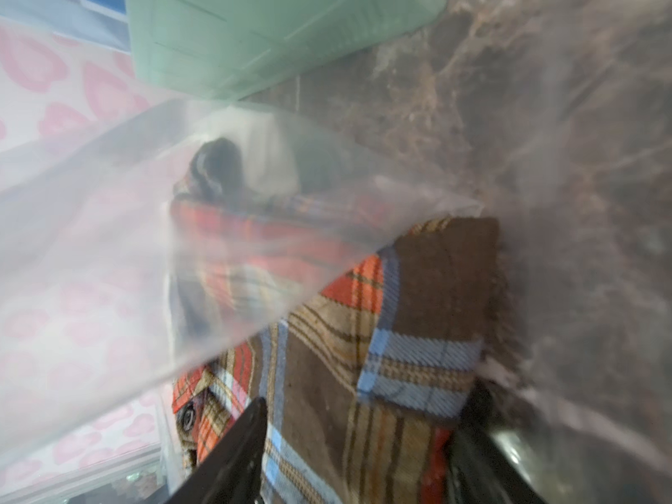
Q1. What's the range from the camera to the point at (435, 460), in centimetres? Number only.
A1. 7.4

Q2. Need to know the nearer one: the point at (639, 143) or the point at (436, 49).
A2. point at (639, 143)

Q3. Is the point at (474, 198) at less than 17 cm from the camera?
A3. Yes.

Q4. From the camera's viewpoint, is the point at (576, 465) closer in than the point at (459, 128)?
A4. Yes.

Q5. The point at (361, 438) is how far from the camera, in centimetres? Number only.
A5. 8.5

